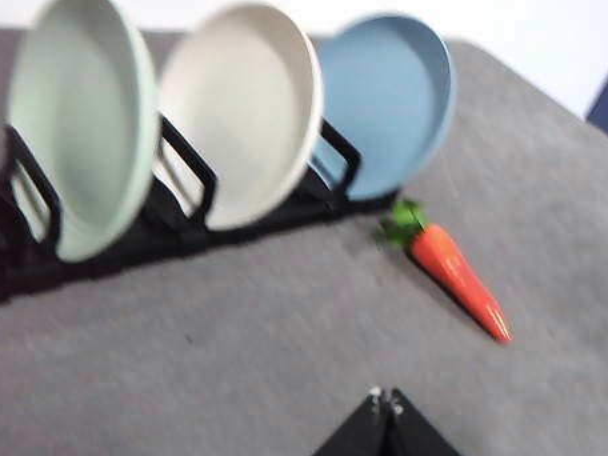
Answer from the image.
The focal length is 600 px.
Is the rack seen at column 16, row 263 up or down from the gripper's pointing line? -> down
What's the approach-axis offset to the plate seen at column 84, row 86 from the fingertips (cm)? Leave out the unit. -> 37.0
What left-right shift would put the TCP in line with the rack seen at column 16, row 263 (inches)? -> left: 10.6
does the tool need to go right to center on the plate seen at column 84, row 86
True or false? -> False
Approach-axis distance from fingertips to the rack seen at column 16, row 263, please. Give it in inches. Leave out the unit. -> 12.0
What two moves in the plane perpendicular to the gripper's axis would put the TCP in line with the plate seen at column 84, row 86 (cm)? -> left: 22.8, up: 5.3
